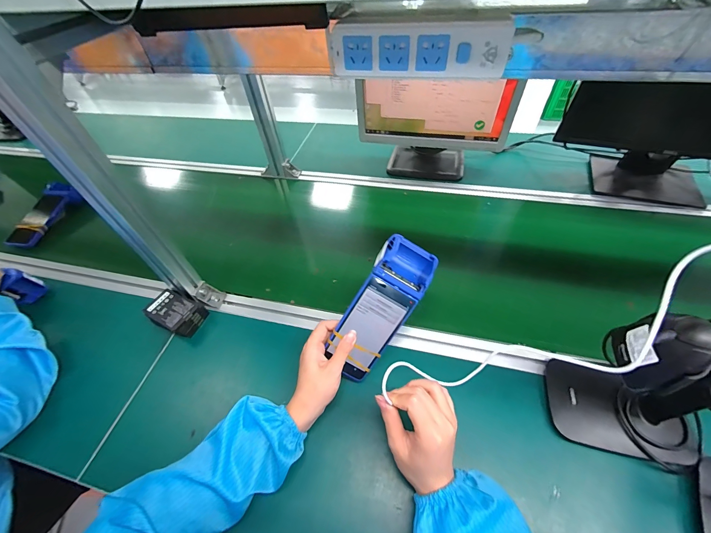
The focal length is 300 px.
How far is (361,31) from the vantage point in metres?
0.333

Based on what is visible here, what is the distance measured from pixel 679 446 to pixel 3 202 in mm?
1768

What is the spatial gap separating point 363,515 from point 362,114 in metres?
0.822

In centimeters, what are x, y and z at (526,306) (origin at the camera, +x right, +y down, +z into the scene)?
(32.1, 7.4, 56.2)

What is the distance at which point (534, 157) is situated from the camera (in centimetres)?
86.3

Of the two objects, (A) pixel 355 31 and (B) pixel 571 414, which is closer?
(A) pixel 355 31

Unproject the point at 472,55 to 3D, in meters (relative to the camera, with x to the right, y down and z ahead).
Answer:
(0.126, -0.227, 0.322)

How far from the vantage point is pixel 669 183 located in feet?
2.417

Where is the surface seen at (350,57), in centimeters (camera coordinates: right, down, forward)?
(-0.6, -24.8, 35.5)

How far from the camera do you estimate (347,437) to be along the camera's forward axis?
1.440 feet

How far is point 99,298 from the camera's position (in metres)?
0.648

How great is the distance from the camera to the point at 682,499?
37.2 cm

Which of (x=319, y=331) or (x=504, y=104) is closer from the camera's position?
(x=319, y=331)

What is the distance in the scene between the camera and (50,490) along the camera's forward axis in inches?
25.41

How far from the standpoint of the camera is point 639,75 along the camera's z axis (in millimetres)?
334

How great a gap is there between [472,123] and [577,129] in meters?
0.242

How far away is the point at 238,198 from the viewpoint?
92.8 cm

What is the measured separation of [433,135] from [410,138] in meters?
0.060

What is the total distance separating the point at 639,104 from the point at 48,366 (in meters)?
1.283

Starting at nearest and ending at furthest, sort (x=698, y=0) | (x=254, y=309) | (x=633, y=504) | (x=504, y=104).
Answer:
1. (x=698, y=0)
2. (x=633, y=504)
3. (x=254, y=309)
4. (x=504, y=104)

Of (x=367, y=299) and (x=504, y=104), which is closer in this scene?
(x=367, y=299)

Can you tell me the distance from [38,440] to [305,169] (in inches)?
30.69

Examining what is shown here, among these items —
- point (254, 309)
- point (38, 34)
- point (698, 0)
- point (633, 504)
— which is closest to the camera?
point (698, 0)
